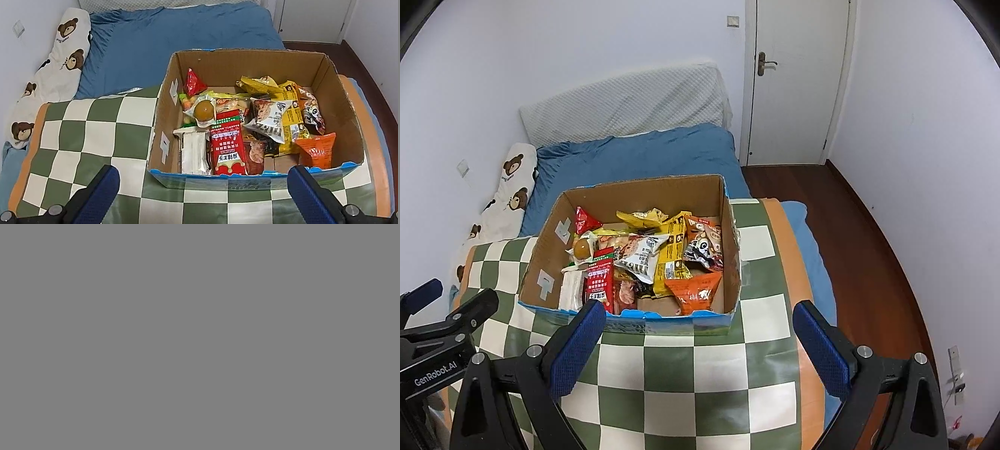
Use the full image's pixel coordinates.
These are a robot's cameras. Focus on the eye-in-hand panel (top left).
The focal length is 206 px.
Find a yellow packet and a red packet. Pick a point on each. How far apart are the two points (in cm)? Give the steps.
Yellow packet: pixel (291, 118), depth ≈ 35.8 cm
Red packet: pixel (228, 151), depth ≈ 34.2 cm
Difference in the image plane ≈ 13.4 cm
Depth difference = 35.8 − 34.2 = 1.6 cm
Total distance = √(difference in the image plane² + depth difference²) = √(13.4² + 1.6²) = 13.5 cm
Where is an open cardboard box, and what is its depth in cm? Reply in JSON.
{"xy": [165, 126], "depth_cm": 34.9}
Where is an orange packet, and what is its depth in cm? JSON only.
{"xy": [316, 150], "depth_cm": 30.3}
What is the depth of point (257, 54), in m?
0.387
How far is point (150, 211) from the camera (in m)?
0.321
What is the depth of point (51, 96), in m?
0.864
